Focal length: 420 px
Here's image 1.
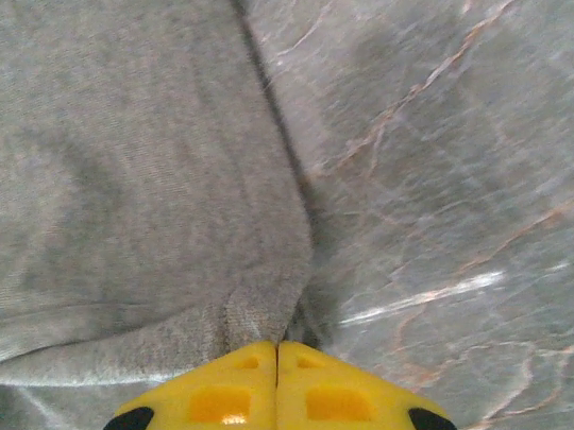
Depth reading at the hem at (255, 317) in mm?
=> Approximately 125 millimetres
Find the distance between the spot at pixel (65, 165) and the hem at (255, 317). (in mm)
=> Approximately 83 millimetres
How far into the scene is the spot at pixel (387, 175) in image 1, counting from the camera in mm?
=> Approximately 117 millimetres
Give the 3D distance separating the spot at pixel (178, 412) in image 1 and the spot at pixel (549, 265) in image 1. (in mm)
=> Approximately 103 millimetres
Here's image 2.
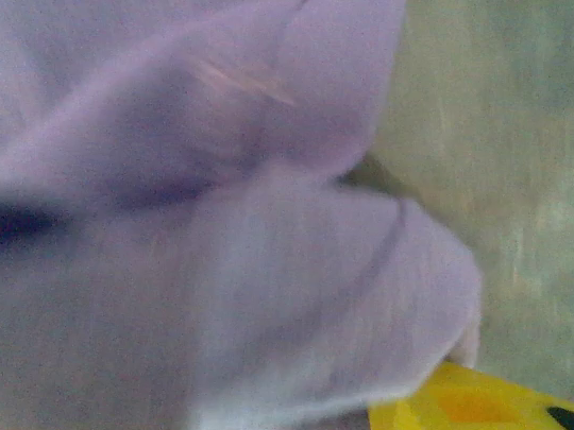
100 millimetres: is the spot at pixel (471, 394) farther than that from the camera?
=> No
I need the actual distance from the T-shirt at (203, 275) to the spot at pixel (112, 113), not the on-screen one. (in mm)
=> Approximately 32 millimetres
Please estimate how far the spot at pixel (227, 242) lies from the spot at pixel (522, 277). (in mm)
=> Approximately 62 millimetres
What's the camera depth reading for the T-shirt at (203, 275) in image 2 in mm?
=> Approximately 70 millimetres
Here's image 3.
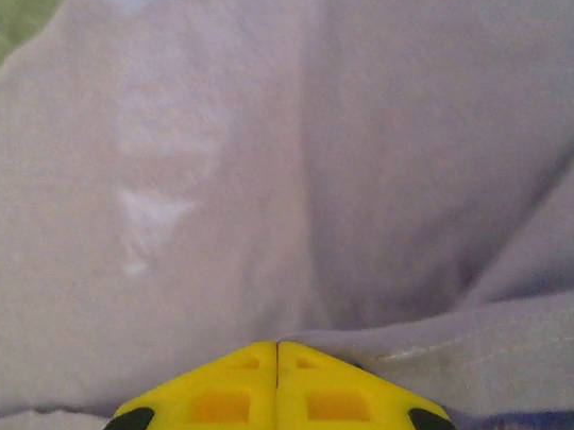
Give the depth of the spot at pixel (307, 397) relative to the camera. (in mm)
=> Approximately 69 millimetres
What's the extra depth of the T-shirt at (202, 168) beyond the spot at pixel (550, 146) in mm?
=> Approximately 50 millimetres
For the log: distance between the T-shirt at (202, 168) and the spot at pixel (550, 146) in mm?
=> Approximately 138 millimetres
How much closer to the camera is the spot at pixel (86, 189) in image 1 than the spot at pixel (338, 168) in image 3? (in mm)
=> 29 millimetres
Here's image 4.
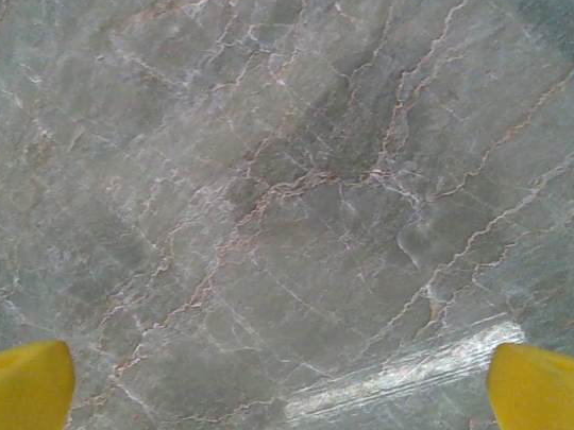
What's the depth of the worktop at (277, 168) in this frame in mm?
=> Approximately 140 millimetres
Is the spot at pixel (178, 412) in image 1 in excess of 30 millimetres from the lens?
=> Yes
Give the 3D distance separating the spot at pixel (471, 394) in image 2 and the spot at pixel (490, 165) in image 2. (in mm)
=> Approximately 41 millimetres
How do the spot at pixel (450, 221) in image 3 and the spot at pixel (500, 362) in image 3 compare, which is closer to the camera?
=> The spot at pixel (500, 362) in image 3
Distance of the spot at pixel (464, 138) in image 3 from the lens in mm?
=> Approximately 150 millimetres
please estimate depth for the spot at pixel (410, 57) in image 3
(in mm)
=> Approximately 150 millimetres
